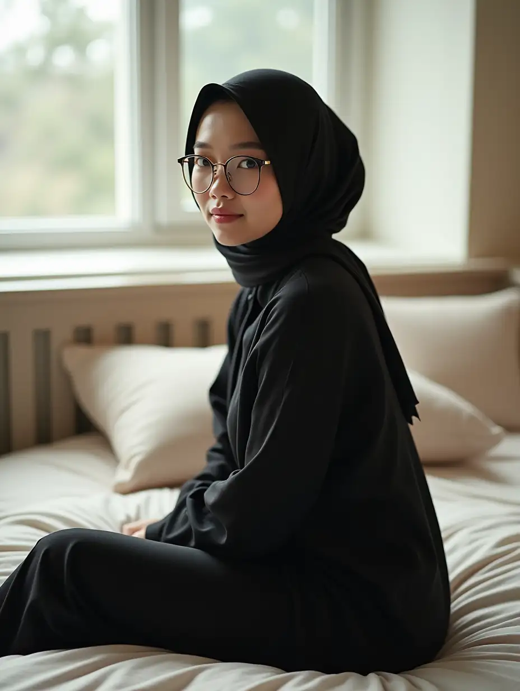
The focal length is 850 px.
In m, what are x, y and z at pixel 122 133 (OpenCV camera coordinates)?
(-0.40, -0.62, 2.49)

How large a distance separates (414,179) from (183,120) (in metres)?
0.71

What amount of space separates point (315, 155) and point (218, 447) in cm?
50

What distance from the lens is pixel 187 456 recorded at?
179 cm

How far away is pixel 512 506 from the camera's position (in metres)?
1.65

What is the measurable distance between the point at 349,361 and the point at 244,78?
409 millimetres

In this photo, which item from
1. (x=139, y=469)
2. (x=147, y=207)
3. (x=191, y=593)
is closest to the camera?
(x=191, y=593)

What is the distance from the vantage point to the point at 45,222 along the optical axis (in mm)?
2438

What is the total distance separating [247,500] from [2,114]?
5.49 ft

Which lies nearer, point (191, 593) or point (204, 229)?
point (191, 593)

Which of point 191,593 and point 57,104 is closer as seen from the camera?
point 191,593

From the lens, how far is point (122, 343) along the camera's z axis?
2.10 metres

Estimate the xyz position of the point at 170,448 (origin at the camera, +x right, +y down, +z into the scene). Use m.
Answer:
(-0.19, 0.22, 1.78)

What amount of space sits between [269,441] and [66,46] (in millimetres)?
1718

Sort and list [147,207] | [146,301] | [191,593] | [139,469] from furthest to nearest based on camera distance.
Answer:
[147,207] > [146,301] > [139,469] > [191,593]

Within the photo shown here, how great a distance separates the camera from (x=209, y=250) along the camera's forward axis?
8.31ft

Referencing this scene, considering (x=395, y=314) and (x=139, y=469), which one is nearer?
(x=139, y=469)

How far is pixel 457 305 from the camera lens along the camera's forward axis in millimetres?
2205

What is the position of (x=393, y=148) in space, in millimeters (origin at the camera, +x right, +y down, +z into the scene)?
(415, -613, 2660)

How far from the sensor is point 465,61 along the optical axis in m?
2.30

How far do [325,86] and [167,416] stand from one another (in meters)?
1.35

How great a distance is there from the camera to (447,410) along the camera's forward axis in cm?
187

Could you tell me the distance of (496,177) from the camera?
7.83 ft
